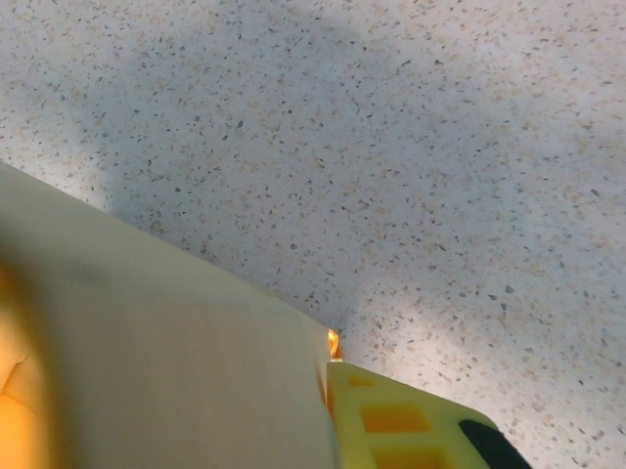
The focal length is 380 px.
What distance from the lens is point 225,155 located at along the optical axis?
219mm

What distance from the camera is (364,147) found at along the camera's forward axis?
0.699 ft

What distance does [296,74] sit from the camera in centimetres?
22.8

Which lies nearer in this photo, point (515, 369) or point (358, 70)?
point (515, 369)

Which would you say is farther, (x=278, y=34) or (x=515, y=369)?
(x=278, y=34)

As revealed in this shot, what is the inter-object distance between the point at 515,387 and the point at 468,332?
3.2cm

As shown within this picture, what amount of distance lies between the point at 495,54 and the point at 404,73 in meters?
0.054

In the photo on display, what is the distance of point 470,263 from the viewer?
19.3cm

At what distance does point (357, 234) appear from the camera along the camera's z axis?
20.1cm

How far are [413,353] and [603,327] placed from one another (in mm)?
91

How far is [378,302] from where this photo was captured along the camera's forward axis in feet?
0.631

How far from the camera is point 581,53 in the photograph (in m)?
0.216

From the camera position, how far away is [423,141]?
0.693ft

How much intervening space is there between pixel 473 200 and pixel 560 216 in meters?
0.044

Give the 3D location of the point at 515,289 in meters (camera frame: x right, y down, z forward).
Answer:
(0.100, 0.025, 0.188)

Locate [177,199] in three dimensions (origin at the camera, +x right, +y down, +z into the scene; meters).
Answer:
(-0.077, -0.022, 0.215)

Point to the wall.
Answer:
(157, 342)
